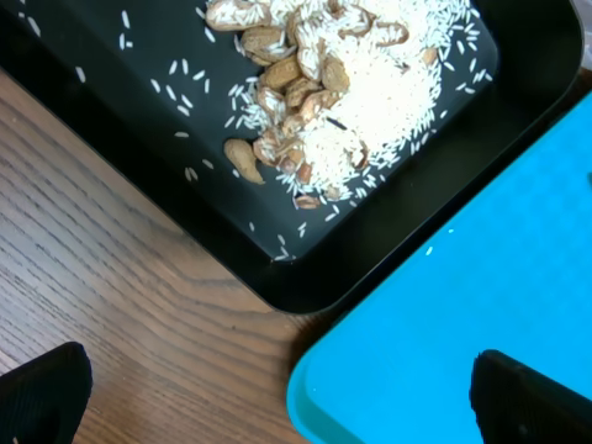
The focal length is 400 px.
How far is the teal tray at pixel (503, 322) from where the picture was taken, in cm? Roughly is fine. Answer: Its depth is about 27 centimeters.
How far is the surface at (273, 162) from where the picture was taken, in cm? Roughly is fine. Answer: Its depth is about 20 centimeters.
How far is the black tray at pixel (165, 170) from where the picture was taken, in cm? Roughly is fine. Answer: Its depth is about 19 centimeters.
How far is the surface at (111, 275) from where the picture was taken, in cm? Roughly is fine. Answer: Its depth is about 21 centimeters.
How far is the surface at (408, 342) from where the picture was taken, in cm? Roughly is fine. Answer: Its depth is about 26 centimeters.
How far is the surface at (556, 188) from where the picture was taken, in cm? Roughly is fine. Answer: Its depth is about 25 centimeters.
